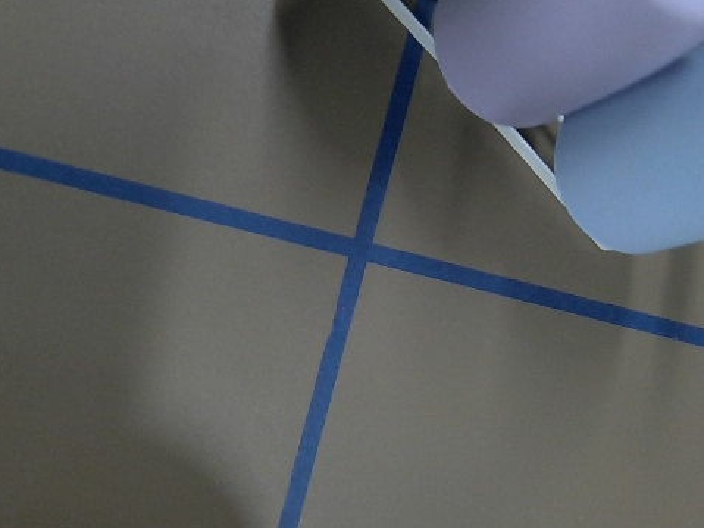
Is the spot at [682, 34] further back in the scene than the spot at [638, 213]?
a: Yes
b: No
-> b
